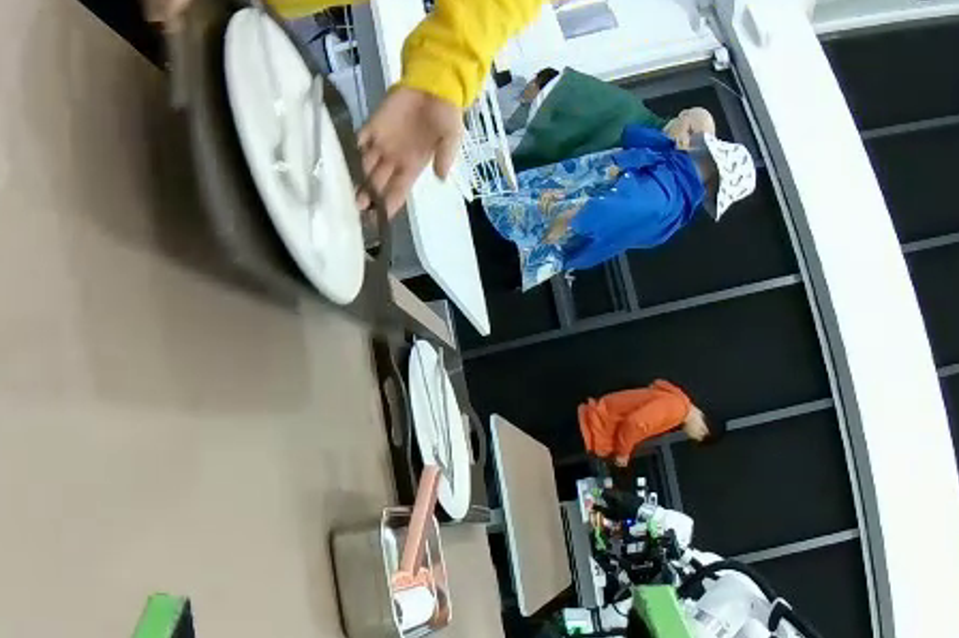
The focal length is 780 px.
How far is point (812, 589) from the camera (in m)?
3.52
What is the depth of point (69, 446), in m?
0.40
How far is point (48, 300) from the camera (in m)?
0.40
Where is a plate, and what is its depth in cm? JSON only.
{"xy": [431, 439], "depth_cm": 103.4}
